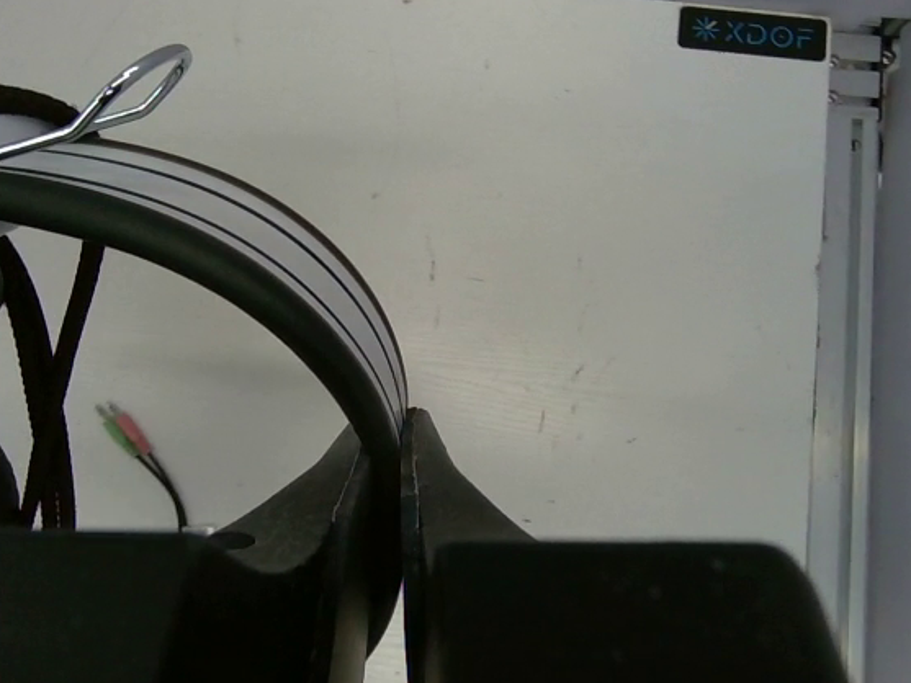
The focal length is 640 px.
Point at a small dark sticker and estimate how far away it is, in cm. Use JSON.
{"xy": [705, 30], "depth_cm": 47.9}
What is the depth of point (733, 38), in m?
0.48
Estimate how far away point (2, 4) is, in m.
0.50
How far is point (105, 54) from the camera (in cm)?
49.4
